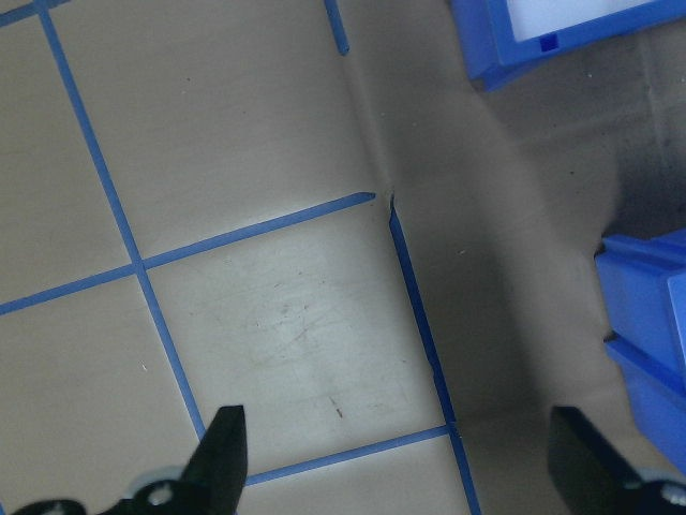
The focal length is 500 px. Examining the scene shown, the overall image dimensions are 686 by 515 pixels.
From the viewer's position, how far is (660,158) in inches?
16.76

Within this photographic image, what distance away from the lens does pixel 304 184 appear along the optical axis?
44.5cm

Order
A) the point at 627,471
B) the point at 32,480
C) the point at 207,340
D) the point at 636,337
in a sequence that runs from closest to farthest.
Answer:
the point at 627,471 → the point at 636,337 → the point at 207,340 → the point at 32,480

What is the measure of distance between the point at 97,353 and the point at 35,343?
62 millimetres

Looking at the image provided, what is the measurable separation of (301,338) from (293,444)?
0.11 metres

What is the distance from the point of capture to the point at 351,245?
0.45 meters

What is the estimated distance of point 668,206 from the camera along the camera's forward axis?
432 millimetres

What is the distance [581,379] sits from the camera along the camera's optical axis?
1.517 ft

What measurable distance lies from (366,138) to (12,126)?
1.055ft

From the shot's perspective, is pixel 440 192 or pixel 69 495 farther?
pixel 69 495

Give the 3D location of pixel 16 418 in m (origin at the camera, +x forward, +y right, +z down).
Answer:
(0.499, -0.335, 0.163)

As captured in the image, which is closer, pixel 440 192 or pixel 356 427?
pixel 440 192

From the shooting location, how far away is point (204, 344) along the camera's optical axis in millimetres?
476

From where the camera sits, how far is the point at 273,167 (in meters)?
0.44

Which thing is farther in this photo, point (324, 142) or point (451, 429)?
point (451, 429)

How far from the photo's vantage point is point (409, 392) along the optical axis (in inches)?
18.63

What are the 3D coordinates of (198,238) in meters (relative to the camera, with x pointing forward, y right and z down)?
(0.458, -0.138, -0.018)

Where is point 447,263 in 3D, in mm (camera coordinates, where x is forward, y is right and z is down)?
(451, 91, 5)

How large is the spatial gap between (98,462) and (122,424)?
5.4cm

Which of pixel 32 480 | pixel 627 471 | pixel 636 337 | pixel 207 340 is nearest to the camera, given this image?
pixel 627 471

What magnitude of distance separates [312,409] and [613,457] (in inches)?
15.53

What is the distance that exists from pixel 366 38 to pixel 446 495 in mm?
434

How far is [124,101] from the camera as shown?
0.44 meters
